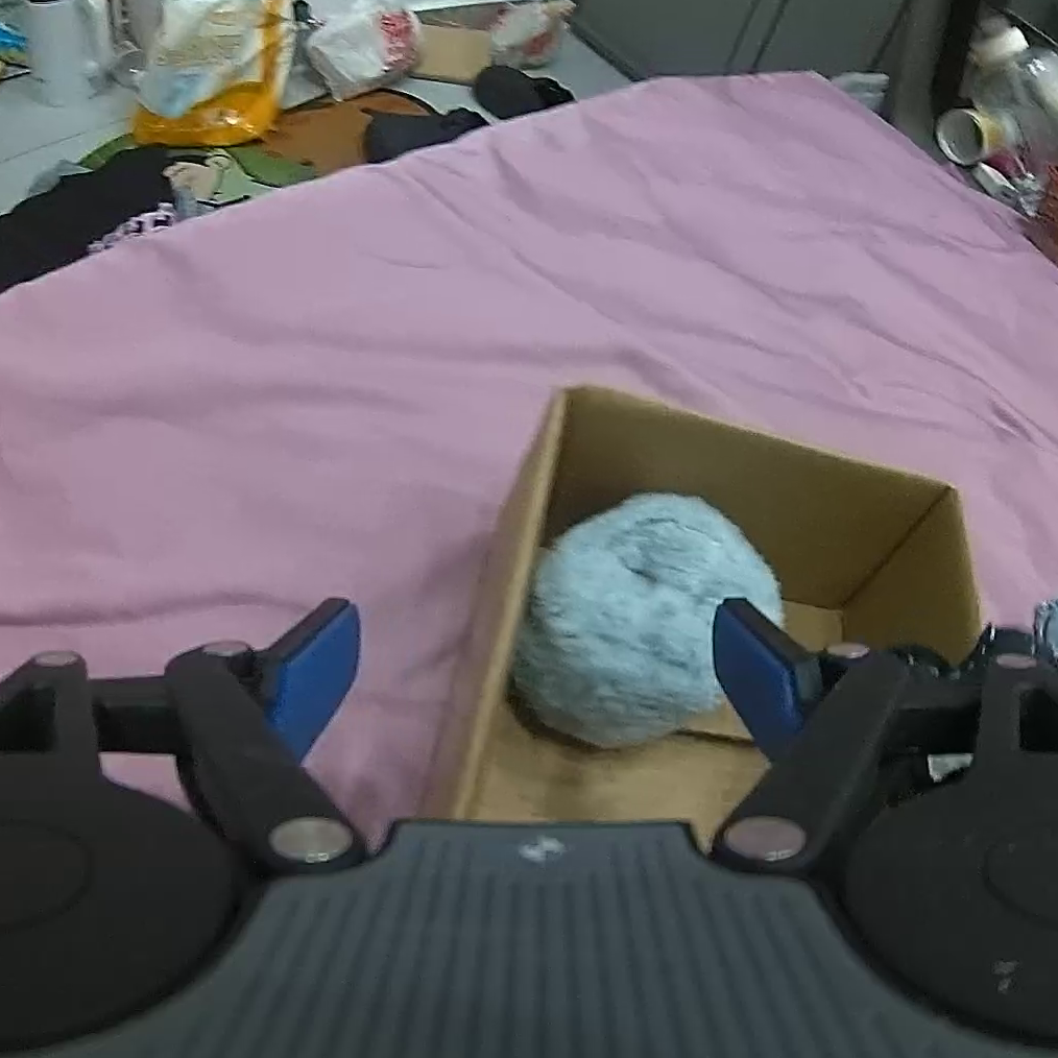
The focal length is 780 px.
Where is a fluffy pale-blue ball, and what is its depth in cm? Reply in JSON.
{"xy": [614, 662], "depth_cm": 22.4}
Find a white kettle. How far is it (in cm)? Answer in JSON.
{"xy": [69, 40], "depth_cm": 98.1}
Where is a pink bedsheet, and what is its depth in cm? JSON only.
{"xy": [266, 407], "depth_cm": 33.0}
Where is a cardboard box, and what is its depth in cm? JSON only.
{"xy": [863, 544], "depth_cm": 28.0}
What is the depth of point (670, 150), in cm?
50.9
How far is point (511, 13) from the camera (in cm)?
139.8
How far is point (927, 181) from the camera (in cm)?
58.2
